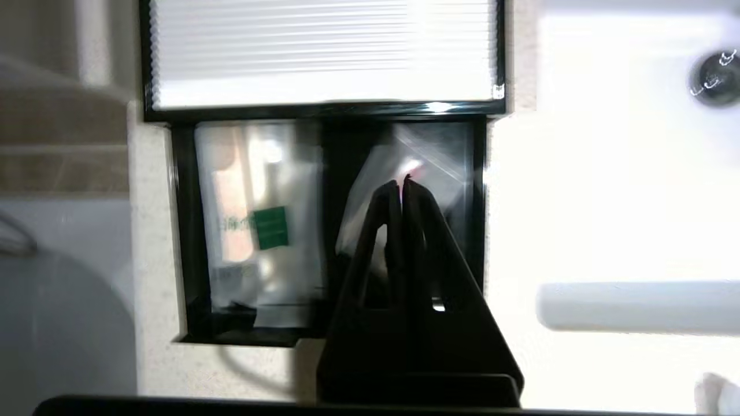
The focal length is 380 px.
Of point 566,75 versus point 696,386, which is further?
point 566,75

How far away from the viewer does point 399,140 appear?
24.8cm

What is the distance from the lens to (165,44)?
0.205 m

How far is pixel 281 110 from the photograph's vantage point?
208mm

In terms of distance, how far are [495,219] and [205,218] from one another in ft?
0.687

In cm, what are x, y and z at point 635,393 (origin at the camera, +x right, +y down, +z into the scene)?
(19.3, 13.4, 27.4)

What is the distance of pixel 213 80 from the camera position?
0.206 meters

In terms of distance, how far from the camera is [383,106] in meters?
0.200

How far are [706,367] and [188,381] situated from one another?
39.5 cm

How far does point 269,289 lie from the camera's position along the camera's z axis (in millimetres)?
273

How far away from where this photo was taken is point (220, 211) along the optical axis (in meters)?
0.265

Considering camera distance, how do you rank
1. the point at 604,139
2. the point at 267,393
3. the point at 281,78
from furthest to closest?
the point at 604,139 > the point at 267,393 > the point at 281,78

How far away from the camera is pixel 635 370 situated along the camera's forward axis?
10.76 inches

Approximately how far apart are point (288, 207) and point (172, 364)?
0.173m

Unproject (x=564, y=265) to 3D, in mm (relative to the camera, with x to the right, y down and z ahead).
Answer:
(143, 41, 280)

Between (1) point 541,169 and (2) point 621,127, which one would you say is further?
(2) point 621,127

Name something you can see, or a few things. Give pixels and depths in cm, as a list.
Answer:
- green-label packet (259, 225): 26.4 cm
- plain packet (439, 156): 24.8 cm

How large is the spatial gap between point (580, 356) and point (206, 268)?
281 mm
